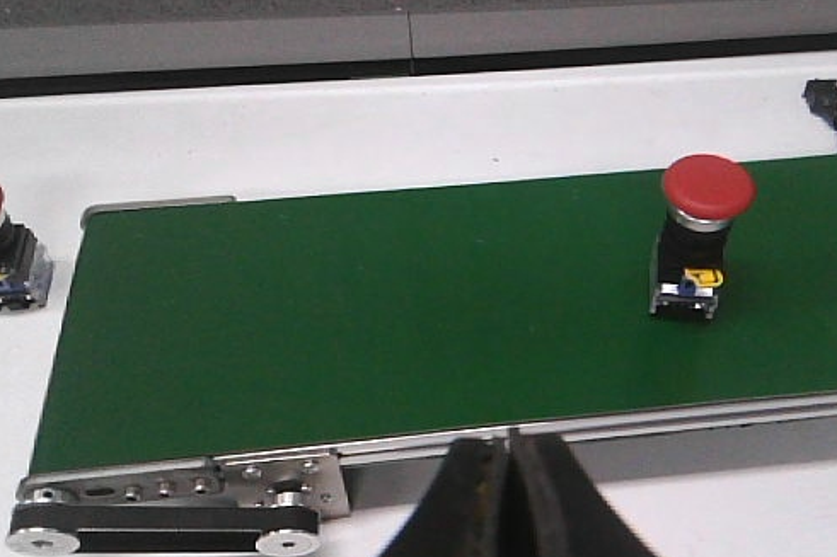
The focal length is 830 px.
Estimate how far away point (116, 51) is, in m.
0.577
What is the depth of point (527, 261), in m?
0.422
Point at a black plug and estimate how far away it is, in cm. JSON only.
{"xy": [820, 91], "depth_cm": 59.3}
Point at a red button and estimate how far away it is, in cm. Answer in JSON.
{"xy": [708, 188], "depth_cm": 35.8}
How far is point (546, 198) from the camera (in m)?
0.448
